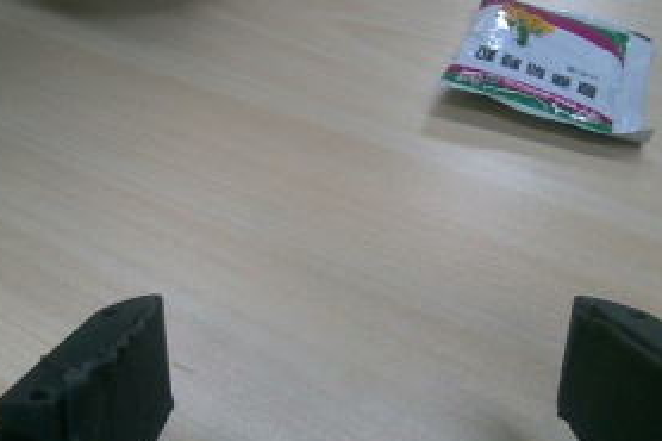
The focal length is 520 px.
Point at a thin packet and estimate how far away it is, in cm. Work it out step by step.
Location: (556, 63)
Opposite edges: (466, 39), (647, 90)
Apparent span = sqrt((647 - 466)^2 + (90 - 39)^2) = 188 px
Physical span ≈ 6.8 cm
Distance from the camera = focal length * physical span / apparent span = 520 * 6.8 / 188 = 18.8 cm
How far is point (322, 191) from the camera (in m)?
0.156
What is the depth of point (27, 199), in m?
0.153
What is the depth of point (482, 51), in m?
0.180
